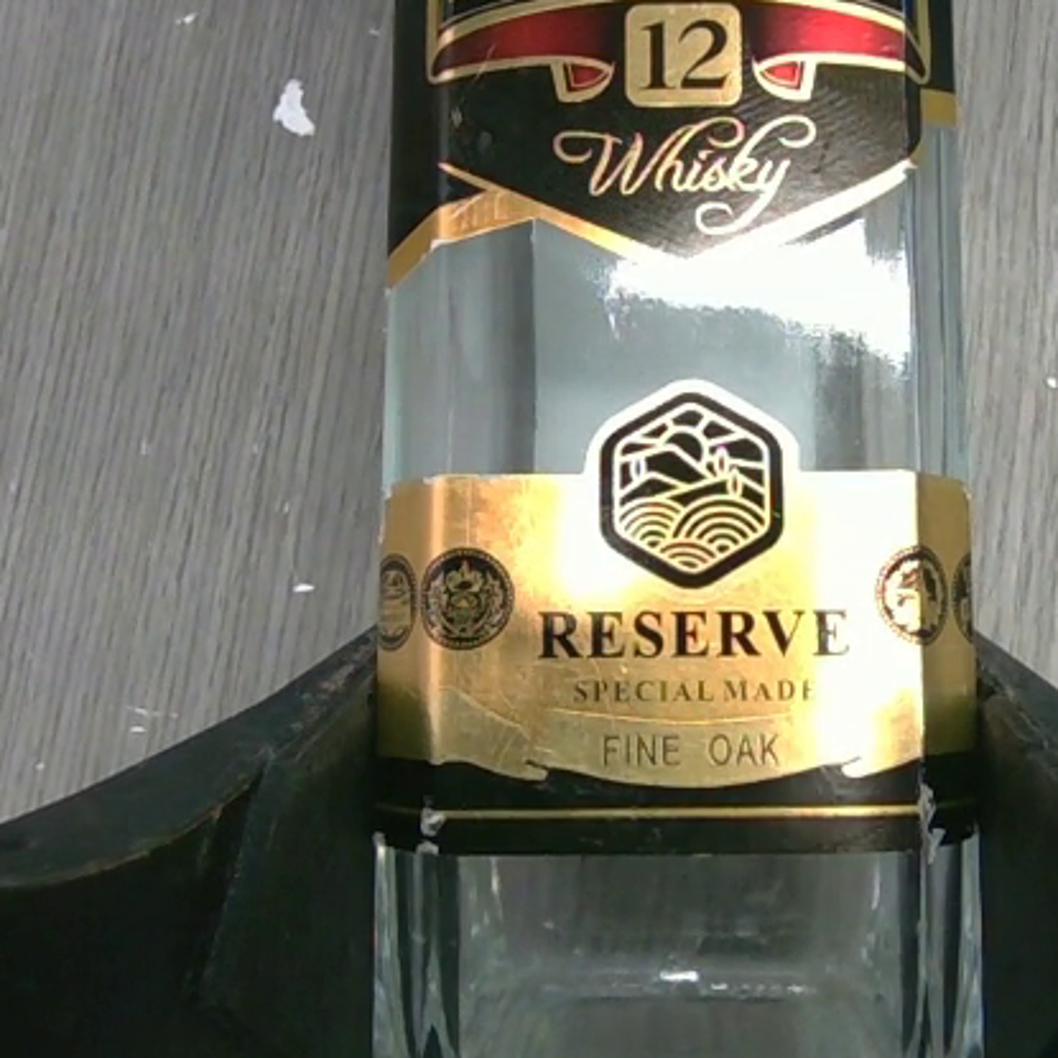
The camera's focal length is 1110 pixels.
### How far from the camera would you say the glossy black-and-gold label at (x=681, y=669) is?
about 11 cm

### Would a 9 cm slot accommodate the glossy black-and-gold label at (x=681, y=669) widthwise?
yes

